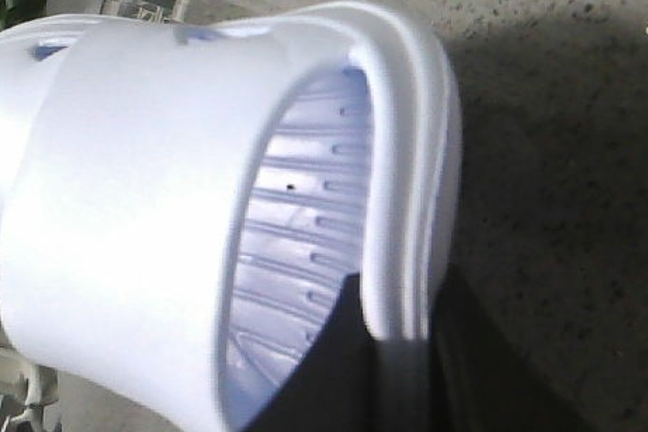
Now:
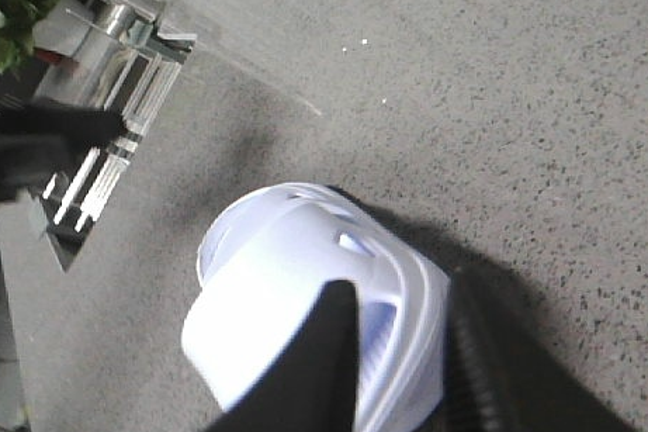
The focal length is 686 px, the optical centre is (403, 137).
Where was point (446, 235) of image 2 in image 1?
hidden
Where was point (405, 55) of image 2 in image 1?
out of view
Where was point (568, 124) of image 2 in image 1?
out of view
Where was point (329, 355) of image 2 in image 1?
on the gripper
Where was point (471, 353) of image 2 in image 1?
on the gripper
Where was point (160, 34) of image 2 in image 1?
out of view
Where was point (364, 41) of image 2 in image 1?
out of view
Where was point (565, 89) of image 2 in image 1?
out of view
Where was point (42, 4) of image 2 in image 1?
out of view
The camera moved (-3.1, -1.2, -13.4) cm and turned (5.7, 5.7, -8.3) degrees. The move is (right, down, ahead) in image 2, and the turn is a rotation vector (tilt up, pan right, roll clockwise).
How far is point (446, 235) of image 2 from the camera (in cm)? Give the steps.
Same point in image 1: hidden, so can't triangulate
Depth ≈ 35.2 cm
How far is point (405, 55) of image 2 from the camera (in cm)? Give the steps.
Same point in image 1: out of view, so can't triangulate
Depth ≈ 46.7 cm
